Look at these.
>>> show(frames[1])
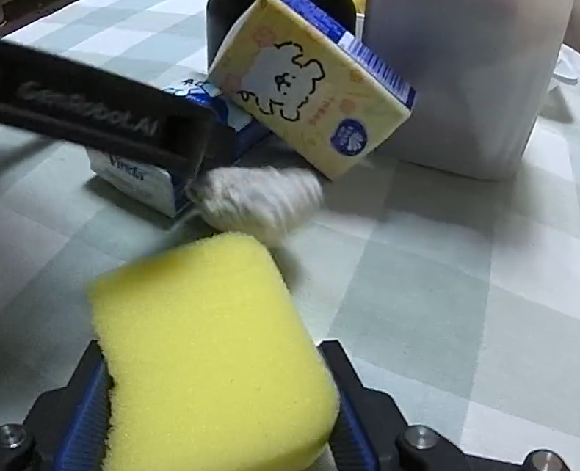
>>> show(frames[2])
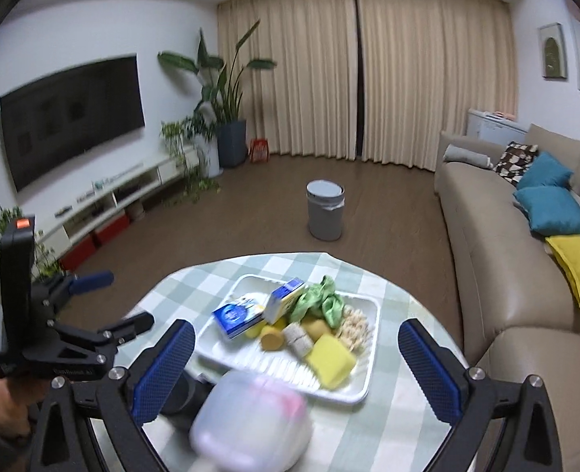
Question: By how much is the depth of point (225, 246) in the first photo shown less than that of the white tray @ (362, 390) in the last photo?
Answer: 5.9 inches

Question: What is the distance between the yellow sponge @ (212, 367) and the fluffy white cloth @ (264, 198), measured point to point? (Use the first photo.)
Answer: 2.5 inches

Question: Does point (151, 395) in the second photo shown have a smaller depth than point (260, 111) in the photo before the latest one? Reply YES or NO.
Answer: YES

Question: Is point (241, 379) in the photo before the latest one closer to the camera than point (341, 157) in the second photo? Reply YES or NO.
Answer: YES

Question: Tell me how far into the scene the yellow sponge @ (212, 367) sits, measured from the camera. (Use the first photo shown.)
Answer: 3.9 inches

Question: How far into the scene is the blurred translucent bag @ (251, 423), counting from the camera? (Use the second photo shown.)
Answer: 6.9 inches

